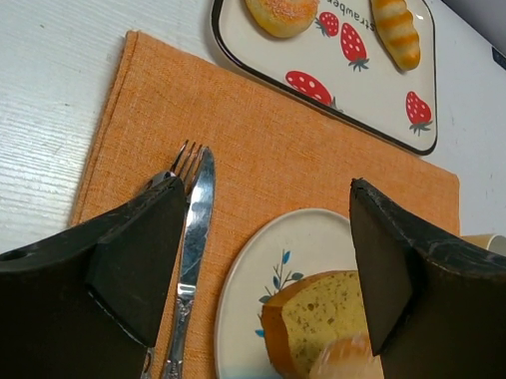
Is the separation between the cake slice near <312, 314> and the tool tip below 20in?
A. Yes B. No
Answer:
A. Yes
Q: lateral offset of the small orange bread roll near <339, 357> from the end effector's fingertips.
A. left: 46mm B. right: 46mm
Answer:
B. right: 46mm
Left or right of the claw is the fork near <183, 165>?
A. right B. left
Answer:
B. left
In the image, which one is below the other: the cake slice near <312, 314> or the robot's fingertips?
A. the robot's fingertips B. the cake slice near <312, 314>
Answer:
B. the cake slice near <312, 314>
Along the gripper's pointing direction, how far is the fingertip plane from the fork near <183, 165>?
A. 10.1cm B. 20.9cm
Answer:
A. 10.1cm
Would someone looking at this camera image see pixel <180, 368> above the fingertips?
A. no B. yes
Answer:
A. no
